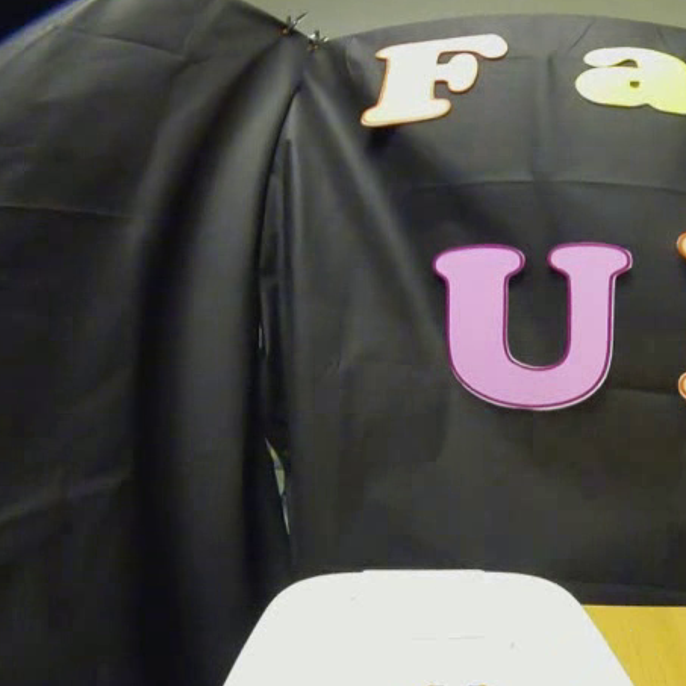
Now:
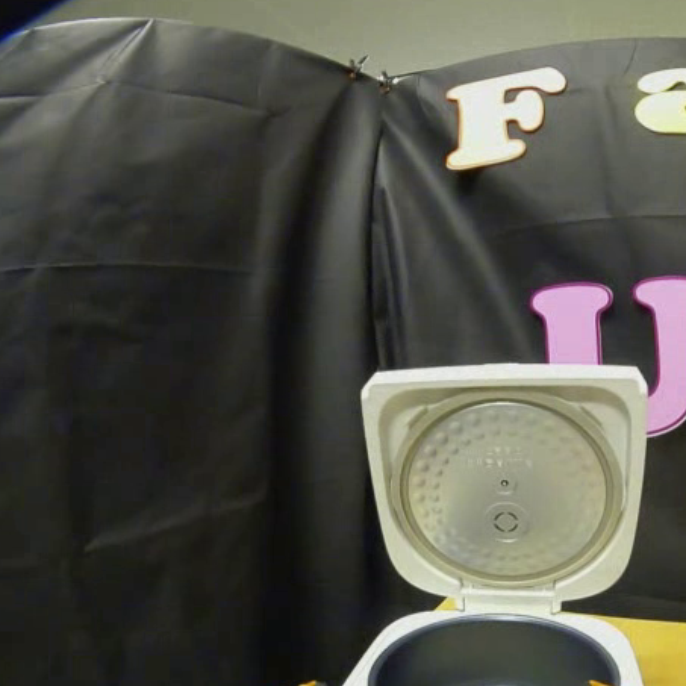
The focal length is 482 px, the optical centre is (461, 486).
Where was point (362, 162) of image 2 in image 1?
[272, 115]
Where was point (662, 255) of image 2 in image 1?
[583, 221]
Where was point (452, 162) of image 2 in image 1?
[367, 118]
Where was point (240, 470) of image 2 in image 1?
[101, 444]
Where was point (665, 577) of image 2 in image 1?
[567, 556]
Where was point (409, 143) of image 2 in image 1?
[325, 99]
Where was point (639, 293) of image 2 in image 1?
[555, 258]
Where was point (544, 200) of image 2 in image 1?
[461, 160]
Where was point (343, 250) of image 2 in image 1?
[234, 201]
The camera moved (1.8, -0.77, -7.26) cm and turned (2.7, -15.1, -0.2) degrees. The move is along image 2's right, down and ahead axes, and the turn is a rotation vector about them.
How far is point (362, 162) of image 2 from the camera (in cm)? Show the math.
In image 1: (272, 115)
Lens distortion: too large to triangulate
Depth by eye ≈ 72.2 cm
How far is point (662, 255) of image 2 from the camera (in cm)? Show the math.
In image 1: (583, 221)
Lens distortion: too large to triangulate
Depth by eye ≈ 60.7 cm
